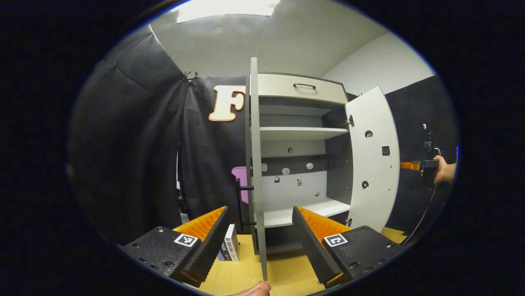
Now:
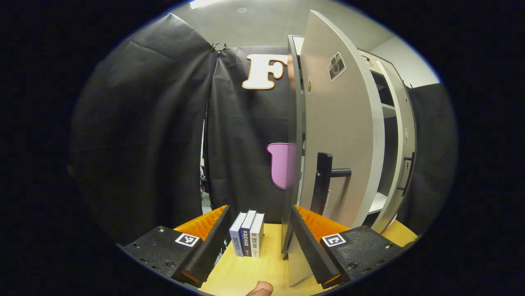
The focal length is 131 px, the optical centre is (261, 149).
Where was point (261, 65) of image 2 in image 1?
[225, 97]
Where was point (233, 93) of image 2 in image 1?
[201, 123]
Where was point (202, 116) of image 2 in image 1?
[176, 146]
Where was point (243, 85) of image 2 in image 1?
[210, 117]
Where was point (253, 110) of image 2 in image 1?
[218, 139]
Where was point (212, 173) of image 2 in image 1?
[187, 193]
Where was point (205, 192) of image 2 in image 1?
[182, 212]
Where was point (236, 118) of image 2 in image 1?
[204, 146]
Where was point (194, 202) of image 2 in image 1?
[175, 216]
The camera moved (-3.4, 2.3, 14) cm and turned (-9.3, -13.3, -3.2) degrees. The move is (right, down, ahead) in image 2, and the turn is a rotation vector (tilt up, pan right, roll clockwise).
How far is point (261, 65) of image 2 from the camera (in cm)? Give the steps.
In image 1: (225, 97)
Lens distortion: too large to triangulate
Depth by eye ≈ 63.3 cm
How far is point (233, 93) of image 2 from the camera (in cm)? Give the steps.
In image 1: (201, 123)
Lens distortion: too large to triangulate
Depth by eye ≈ 67.5 cm
